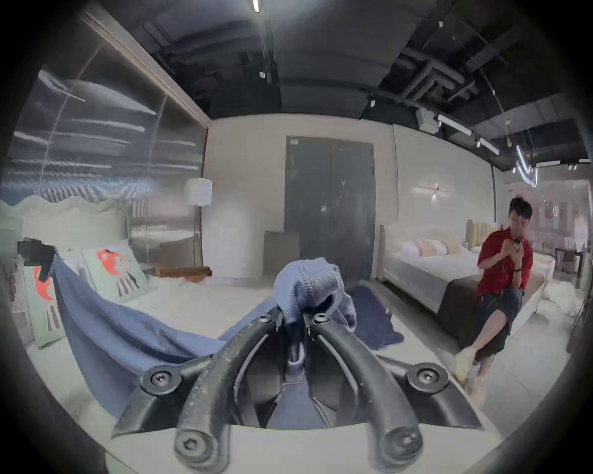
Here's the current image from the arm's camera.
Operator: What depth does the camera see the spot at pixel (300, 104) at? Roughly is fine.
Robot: ~222 cm.
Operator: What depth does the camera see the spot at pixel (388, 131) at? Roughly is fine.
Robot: ~248 cm.
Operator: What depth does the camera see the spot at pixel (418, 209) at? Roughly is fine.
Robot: ~257 cm.
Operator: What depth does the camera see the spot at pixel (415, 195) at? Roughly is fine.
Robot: ~255 cm.
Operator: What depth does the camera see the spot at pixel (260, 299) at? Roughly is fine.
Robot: ~93 cm.
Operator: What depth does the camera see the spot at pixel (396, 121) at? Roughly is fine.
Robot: ~244 cm.
